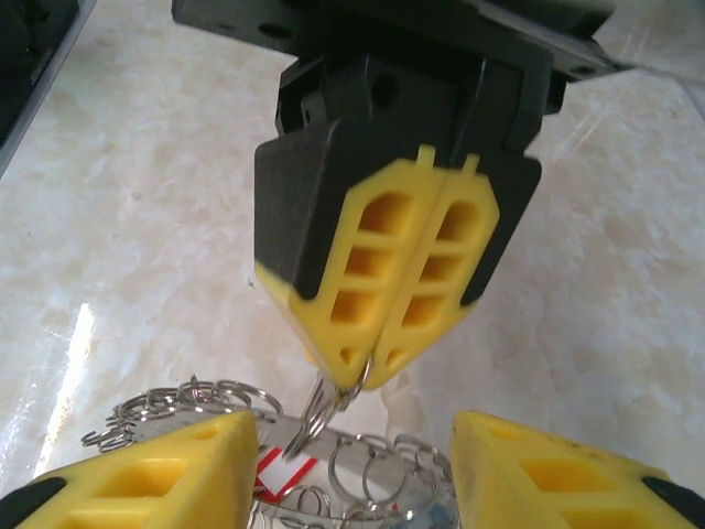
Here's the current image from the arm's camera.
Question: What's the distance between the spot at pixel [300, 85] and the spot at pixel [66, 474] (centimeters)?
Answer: The vector from the spot at pixel [300, 85] to the spot at pixel [66, 474] has a length of 9.6 cm.

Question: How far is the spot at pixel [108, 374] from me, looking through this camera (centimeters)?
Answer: The depth of the spot at pixel [108, 374] is 24.5 cm.

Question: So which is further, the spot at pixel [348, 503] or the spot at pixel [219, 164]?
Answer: Of the spot at pixel [348, 503] and the spot at pixel [219, 164], the one with the larger depth is the spot at pixel [219, 164].

